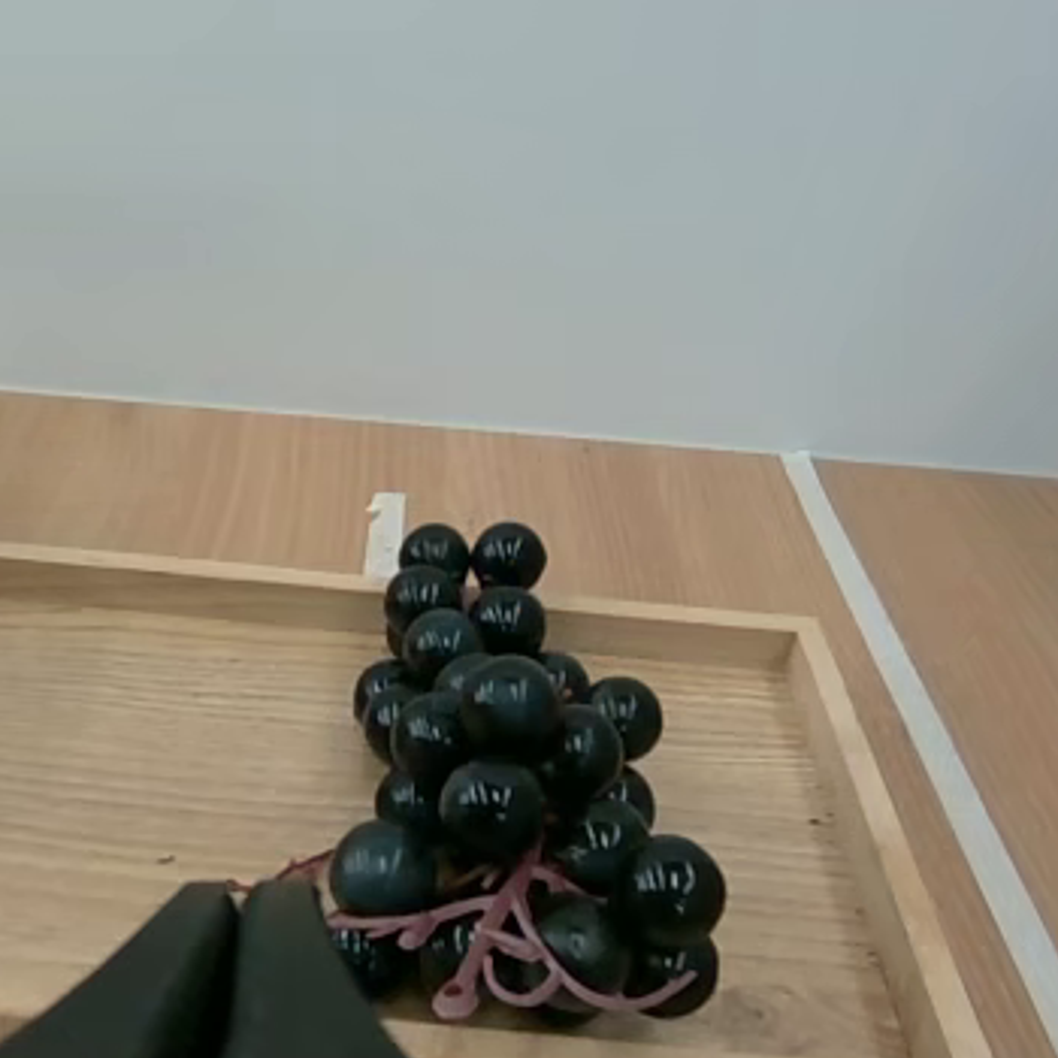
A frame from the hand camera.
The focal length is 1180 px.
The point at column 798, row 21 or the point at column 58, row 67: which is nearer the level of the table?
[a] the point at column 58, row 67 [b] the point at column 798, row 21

a

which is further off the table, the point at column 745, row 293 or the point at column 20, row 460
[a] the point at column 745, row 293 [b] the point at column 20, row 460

a

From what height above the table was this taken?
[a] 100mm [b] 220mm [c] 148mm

b

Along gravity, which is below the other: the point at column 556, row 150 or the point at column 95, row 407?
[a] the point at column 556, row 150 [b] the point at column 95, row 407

b

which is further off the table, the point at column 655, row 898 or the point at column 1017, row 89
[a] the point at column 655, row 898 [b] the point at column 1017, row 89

b

